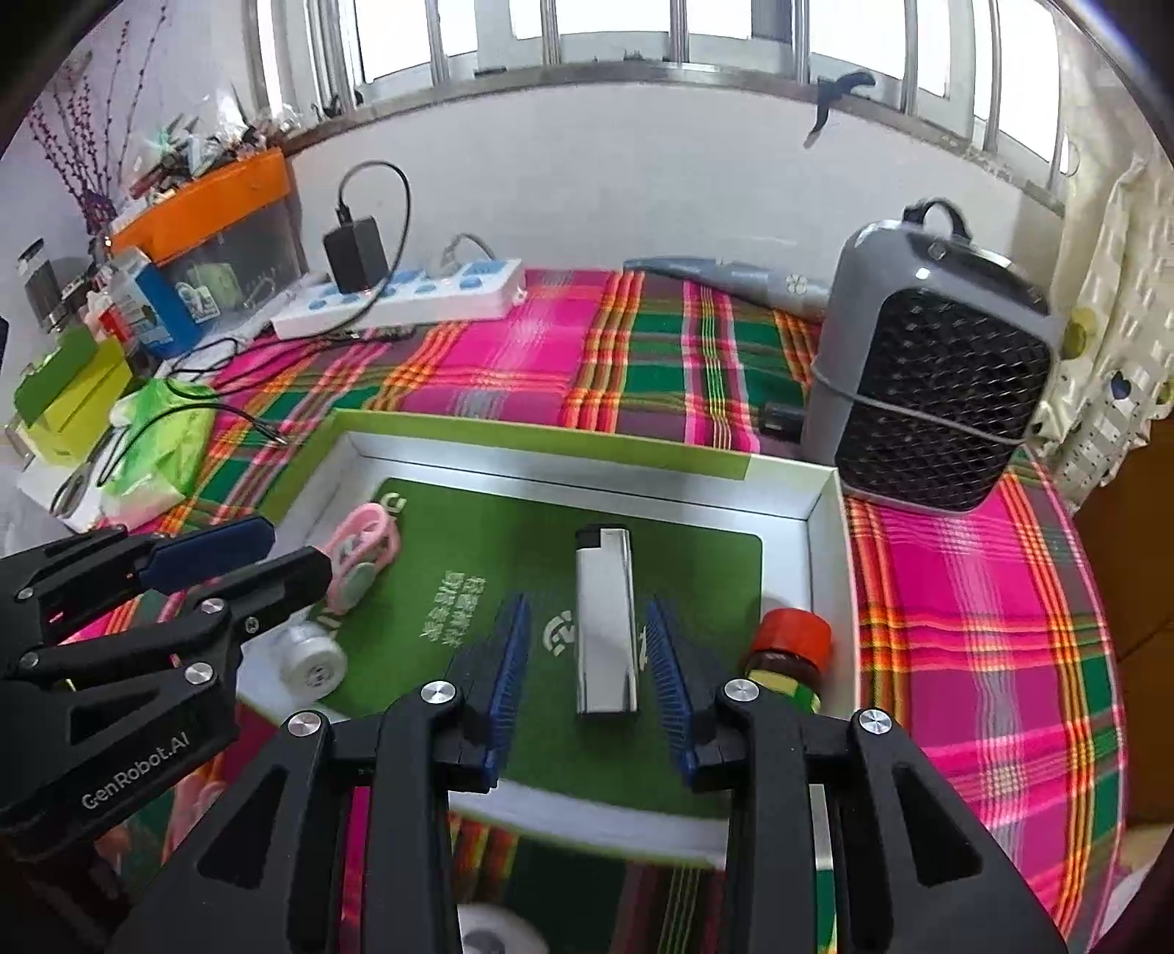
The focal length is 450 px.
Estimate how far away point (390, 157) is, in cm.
41.0
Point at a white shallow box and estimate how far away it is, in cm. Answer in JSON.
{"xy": [780, 501], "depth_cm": 18.0}
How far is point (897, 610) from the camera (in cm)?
15.5
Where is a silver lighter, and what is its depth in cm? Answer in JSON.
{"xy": [605, 610], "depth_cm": 15.6}
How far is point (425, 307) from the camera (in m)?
0.326
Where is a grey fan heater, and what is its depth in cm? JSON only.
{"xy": [939, 346], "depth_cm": 12.2}
